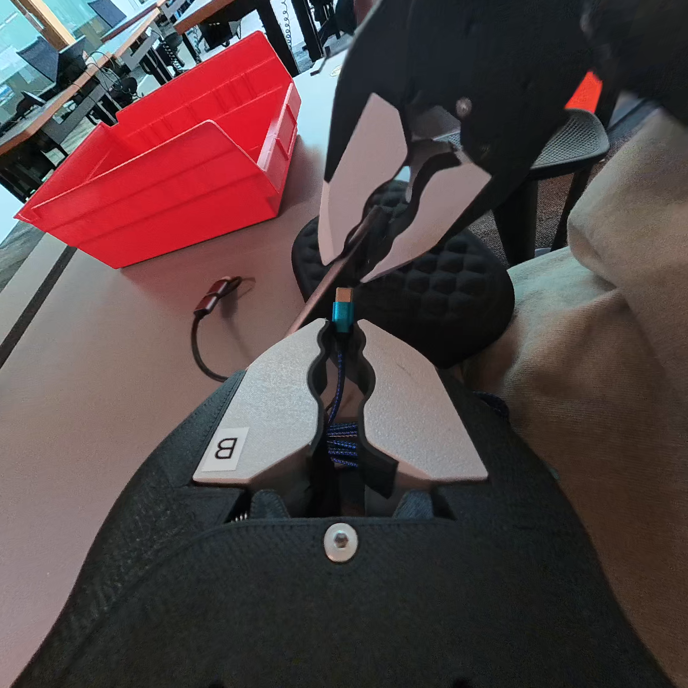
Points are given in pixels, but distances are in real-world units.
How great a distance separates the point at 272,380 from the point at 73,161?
1.634 feet

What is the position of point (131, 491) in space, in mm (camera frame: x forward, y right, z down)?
(63, -46, 32)

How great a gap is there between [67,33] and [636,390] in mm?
5256

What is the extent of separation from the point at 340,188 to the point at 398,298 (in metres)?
0.074

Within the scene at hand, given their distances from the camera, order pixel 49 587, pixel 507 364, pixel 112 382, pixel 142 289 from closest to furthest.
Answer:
pixel 507 364 < pixel 49 587 < pixel 112 382 < pixel 142 289

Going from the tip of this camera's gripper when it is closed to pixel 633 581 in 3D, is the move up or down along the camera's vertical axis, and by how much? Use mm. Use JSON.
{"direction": "down", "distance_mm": 89}

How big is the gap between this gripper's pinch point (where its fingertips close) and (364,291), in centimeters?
5.7

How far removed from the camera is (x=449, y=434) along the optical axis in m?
0.077

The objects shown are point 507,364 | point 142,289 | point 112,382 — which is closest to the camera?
point 507,364

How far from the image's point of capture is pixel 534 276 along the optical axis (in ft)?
0.671

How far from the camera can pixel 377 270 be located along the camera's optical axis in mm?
183

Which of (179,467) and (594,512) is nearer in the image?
(179,467)

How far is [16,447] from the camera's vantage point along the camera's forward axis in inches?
11.36

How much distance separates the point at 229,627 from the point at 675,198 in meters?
0.172

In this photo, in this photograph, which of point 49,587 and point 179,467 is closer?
point 179,467

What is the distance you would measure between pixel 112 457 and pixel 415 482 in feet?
0.904

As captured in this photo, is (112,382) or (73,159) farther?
(73,159)

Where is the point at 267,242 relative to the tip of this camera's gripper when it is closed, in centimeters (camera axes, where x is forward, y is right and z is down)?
(15.0, -8.0, -10.3)

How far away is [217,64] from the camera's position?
1.179ft

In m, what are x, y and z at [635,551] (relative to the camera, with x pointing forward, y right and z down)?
(0.105, 0.106, 0.075)

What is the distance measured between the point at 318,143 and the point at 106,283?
343mm

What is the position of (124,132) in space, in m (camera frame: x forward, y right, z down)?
(0.426, -0.324, -0.313)

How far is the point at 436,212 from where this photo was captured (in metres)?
0.154

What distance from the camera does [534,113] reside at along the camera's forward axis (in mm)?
118

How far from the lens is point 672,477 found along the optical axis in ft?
0.352

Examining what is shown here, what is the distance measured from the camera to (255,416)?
0.083 m

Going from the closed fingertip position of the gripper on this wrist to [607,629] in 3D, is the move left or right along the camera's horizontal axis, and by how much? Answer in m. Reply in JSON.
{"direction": "right", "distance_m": 0.041}
